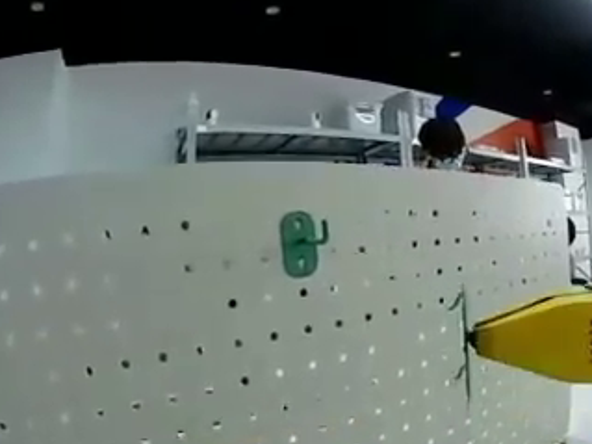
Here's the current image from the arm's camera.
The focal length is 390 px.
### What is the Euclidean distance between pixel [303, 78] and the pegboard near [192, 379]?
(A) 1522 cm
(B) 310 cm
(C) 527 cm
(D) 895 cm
B

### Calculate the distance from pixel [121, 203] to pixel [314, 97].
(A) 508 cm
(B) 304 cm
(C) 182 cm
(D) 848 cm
B

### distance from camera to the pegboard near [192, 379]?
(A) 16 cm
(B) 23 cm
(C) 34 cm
B

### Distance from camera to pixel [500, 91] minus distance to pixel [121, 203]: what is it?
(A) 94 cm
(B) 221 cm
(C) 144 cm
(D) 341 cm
D

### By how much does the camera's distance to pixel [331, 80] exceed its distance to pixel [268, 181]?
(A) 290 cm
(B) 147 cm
A

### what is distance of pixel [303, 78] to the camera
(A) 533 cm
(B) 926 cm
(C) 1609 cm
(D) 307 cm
D

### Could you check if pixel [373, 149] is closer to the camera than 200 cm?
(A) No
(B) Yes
A

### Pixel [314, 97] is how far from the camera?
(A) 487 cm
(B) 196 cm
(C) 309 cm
C

